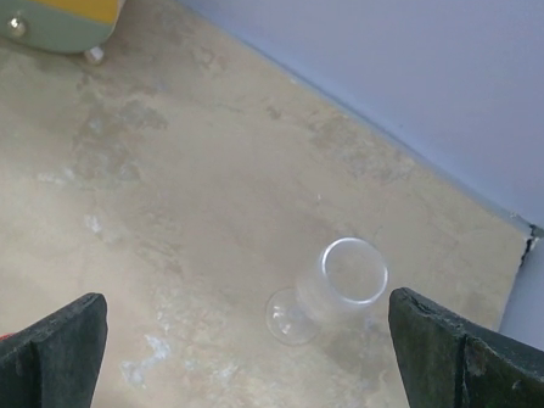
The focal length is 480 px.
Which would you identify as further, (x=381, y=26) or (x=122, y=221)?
(x=381, y=26)

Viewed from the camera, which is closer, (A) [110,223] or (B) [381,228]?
(A) [110,223]

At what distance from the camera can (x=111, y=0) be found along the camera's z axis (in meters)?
0.521

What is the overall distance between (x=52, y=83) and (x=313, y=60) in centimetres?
35.7

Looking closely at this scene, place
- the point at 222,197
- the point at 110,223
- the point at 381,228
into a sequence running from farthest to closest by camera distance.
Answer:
1. the point at 381,228
2. the point at 222,197
3. the point at 110,223

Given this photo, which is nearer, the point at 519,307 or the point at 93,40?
the point at 93,40

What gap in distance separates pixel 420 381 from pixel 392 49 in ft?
1.906

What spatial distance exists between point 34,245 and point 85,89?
0.219 meters

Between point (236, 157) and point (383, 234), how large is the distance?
0.719ft

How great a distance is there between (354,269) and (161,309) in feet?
0.752

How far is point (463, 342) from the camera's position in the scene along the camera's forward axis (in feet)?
0.322

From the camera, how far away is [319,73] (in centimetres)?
71.6

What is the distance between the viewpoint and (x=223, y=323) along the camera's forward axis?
1.749 feet

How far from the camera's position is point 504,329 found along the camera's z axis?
2.101 feet

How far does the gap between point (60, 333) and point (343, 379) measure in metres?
0.485

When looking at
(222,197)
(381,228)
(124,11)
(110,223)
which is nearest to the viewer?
(110,223)

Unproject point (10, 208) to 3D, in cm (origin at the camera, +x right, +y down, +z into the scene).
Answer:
(-29.5, 0.5, 52.4)

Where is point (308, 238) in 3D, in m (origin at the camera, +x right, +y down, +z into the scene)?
(0.046, 0.044, 0.608)

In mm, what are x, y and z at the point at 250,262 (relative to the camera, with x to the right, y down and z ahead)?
(-27, 71, 573)

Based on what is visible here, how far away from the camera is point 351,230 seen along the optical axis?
0.629 m

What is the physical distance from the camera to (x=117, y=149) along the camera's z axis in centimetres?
59.1

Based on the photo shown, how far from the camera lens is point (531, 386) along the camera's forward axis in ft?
0.243

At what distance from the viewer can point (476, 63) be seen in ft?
1.963
